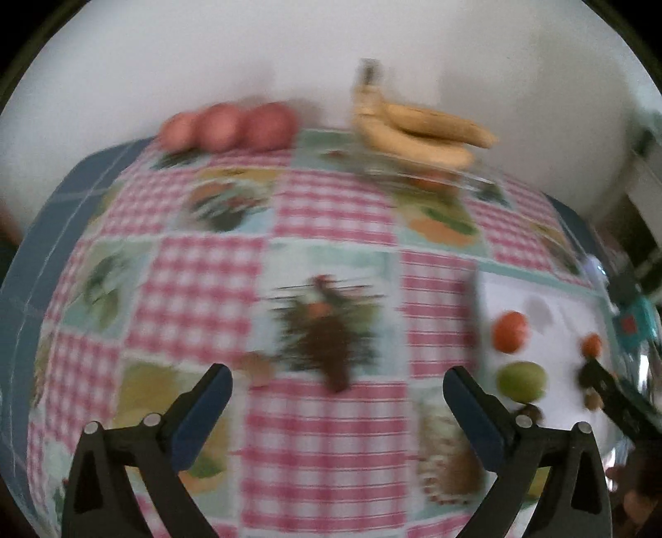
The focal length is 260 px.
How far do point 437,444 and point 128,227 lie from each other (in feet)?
1.267

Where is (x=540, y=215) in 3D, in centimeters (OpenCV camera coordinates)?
(37.4, -13.7, 33.7)

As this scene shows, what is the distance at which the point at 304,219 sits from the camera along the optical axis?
0.803 ft

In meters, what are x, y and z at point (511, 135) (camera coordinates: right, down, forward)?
(0.322, -0.285, 0.316)

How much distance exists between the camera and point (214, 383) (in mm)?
85

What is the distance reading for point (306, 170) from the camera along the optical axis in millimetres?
293

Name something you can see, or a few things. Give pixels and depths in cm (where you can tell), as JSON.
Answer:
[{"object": "white tray", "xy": [555, 331]}, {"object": "checked tablecloth", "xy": [331, 215], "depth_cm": 25.0}, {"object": "green fruit", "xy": [522, 381], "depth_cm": 15.5}]

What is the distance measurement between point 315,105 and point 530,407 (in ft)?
1.566

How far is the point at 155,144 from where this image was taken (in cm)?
31.9

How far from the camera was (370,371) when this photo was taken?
7.30 inches

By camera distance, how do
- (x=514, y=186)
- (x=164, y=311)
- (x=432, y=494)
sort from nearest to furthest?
(x=432, y=494) → (x=164, y=311) → (x=514, y=186)

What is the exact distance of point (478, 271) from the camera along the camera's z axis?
0.660ft

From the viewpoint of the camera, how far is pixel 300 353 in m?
0.186

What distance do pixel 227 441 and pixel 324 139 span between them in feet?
1.297

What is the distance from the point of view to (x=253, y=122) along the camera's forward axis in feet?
0.891

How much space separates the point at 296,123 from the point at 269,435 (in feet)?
1.204

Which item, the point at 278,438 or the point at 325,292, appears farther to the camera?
the point at 325,292

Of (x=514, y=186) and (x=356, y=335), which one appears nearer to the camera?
(x=356, y=335)
